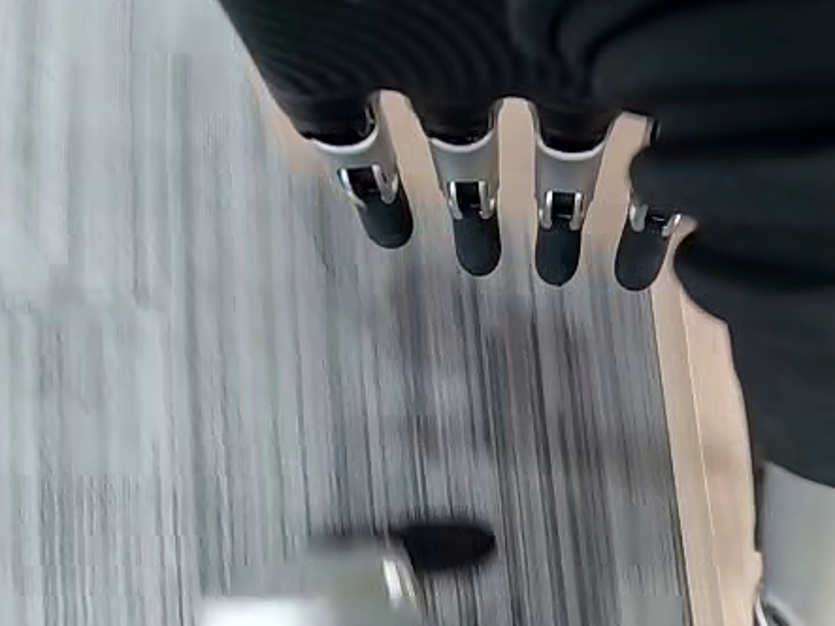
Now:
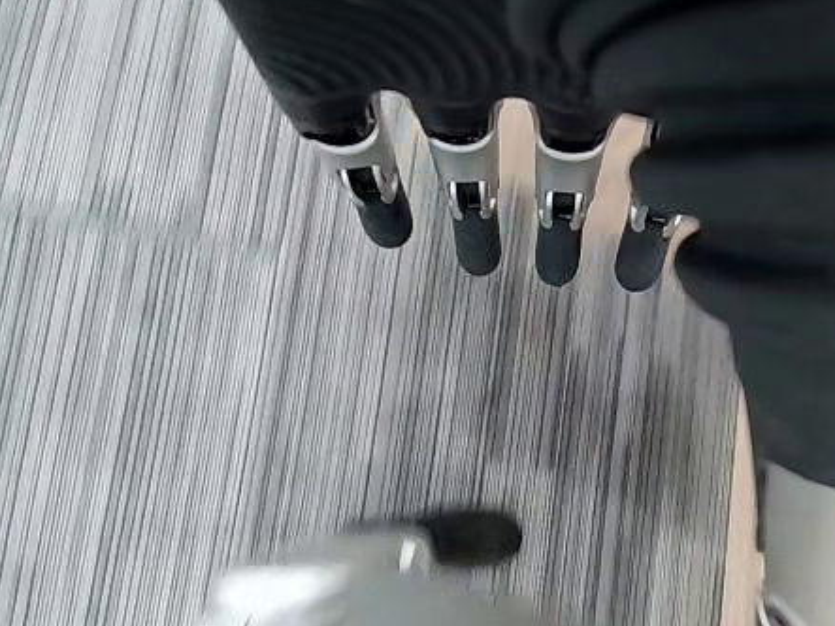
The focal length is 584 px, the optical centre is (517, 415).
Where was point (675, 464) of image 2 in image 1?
[605, 425]
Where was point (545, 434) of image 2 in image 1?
[474, 423]
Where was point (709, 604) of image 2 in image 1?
[664, 550]
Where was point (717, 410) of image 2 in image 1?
[633, 365]
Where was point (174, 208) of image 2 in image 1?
[49, 279]
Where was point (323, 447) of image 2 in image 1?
[254, 483]
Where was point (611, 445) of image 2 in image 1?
[540, 421]
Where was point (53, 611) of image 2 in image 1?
out of view
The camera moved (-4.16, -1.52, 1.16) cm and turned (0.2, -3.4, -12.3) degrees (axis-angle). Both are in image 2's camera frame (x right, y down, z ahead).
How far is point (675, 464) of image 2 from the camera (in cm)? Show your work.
Same point in image 1: (605, 425)
Lens distortion: small
Corrected for the turn = (605, 425) rotated by (-0.2, 3.4, 12.3) degrees = (636, 450)
Disparity in x = 636 − 675 = -39 px
Pixels from centre = 636 − 517 = 119 px
Depth = (focal length × move right − pixels from centre × move ahead) / disparity = (584 × (-4.16) − 119 × 1.16) / (-39) = (-2429.44 − 138.04) / (-39) = -2567.48 / (-39) = 65.8 cm
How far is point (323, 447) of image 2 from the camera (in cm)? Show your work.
Same point in image 1: (254, 483)
Lens distortion: small
Corrected for the turn = (254, 483) rotated by (-0.2, 3.4, 12.3) degrees = (286, 431)
Disparity in x = 286 − 323 = -37 px
Pixels from centre = 286 − 517 = -231 px
Depth = (focal length × move right − pixels from centre × move ahead) / disparity = (584 × (-4.16) − (-231) × 1.16) / (-37) = (-2429.44 − (-267.96)) / (-37) = -2161.48 / (-37) = 58.4 cm
